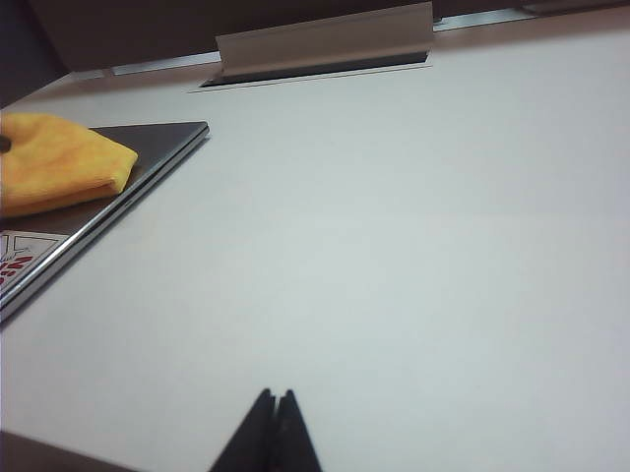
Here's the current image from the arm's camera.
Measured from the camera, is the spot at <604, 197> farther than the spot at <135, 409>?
Yes.
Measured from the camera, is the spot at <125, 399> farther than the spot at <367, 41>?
No.
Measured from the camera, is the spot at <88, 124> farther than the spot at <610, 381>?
Yes.
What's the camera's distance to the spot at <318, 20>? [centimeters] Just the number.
72.5
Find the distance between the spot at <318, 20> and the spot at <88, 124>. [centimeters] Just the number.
40.6
